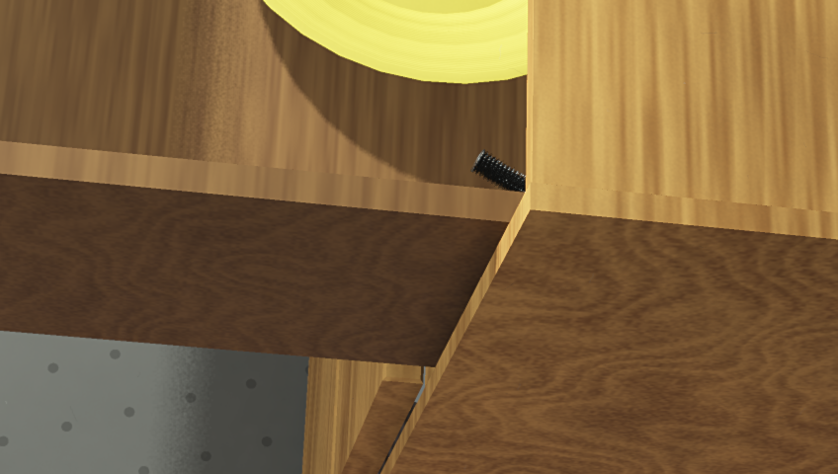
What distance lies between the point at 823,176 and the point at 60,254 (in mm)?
184

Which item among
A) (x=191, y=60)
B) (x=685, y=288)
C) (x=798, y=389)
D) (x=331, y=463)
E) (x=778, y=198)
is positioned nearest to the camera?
(x=778, y=198)

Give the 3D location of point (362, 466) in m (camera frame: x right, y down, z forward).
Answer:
(-0.019, 0.077, 0.595)

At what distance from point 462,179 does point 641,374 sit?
0.09 metres

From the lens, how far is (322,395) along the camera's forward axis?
70.4 centimetres

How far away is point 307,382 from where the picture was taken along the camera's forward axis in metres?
0.78

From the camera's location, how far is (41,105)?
517 millimetres

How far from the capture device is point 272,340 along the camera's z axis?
491 millimetres

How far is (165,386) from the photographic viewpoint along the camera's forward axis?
78.3 cm

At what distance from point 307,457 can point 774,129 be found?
390mm

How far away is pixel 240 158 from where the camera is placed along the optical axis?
520 millimetres

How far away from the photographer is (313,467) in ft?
2.34

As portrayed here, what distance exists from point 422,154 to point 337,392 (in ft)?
0.49

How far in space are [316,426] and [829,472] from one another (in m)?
0.24

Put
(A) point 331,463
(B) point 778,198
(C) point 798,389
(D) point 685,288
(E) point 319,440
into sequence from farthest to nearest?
(E) point 319,440 > (A) point 331,463 > (C) point 798,389 > (D) point 685,288 > (B) point 778,198

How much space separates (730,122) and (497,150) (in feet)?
0.48

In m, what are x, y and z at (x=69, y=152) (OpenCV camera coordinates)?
(-0.079, -0.019, 0.402)

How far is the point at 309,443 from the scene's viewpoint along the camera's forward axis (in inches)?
29.27

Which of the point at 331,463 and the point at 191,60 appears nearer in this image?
the point at 191,60

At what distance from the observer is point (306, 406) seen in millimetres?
778

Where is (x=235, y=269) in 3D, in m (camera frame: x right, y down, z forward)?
(-0.046, 0.008, 0.445)

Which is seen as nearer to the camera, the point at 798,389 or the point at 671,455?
the point at 798,389
